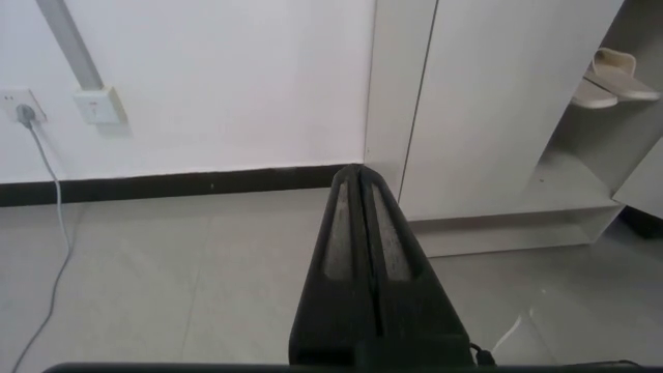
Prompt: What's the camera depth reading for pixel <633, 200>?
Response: Around 0.738 m.

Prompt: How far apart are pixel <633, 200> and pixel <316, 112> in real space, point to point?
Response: Looks like 0.751 m.

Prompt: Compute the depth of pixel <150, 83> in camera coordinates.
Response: It's about 0.744 m away.

